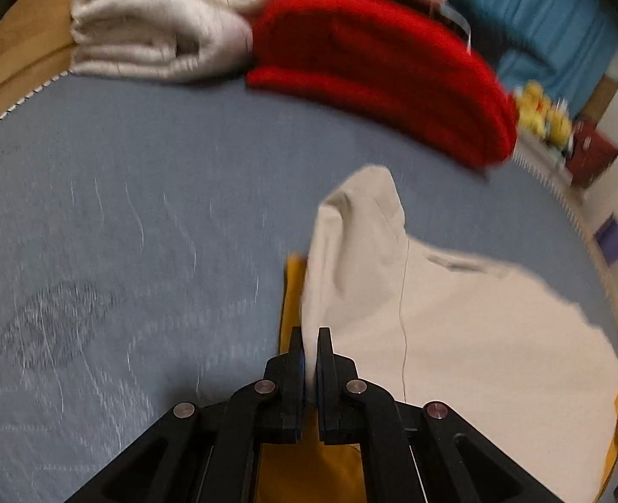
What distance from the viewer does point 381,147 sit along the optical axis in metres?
0.431

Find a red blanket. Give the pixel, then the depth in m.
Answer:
(381, 68), 0.366 m

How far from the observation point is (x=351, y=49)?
0.346 m

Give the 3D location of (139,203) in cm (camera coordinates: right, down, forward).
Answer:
(-16.8, -5.0, 22.3)

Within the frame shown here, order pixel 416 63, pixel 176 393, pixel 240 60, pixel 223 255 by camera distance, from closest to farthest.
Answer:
pixel 176 393 → pixel 223 255 → pixel 416 63 → pixel 240 60

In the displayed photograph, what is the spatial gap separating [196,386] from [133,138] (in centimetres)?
32.1

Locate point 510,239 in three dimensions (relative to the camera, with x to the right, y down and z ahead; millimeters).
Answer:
(383, -27, 399)

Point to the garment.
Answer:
(461, 324)

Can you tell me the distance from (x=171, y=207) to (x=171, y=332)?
12.5 cm

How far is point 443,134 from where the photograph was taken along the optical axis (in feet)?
1.462

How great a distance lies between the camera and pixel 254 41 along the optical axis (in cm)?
35.9

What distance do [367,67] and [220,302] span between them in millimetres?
436

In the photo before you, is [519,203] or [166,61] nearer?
[166,61]

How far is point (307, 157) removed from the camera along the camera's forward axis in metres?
0.343

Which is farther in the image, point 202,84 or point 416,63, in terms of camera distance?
point 202,84

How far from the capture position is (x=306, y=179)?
31.0 centimetres

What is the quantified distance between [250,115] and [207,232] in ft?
0.825

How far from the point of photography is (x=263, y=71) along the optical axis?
0.416 m

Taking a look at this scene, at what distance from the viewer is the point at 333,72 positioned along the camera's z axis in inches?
15.73
